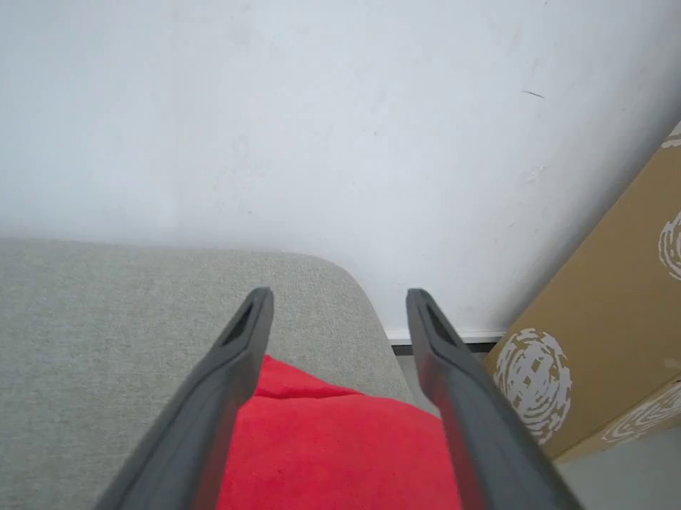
Depth reading at the garment @ (x=343, y=454)?
(a) 37.6 centimetres
(b) 22.0 centimetres
b
How distant is the spot at (x=636, y=83) from the brown printed cardboard box @ (x=669, y=282)?
(a) 32.6 centimetres
(b) 19.4 centimetres
a
Which is the more distant of the spot at (x=636, y=83) and the spot at (x=198, y=30)?
(a) the spot at (x=198, y=30)
(b) the spot at (x=636, y=83)
b
Estimate how far from the lens the spot at (x=62, y=420) is.
(a) 21.4 centimetres
(b) 30.1 centimetres
a
Find which of the spot at (x=238, y=230) and the spot at (x=266, y=440) lies farther from the camera.
(a) the spot at (x=238, y=230)
(b) the spot at (x=266, y=440)
a
From the spot at (x=238, y=230), how far is the garment @ (x=343, y=454)?
(a) 38.0 centimetres
(b) 16.8 centimetres
(c) 25.2 centimetres
(d) 11.1 centimetres
a
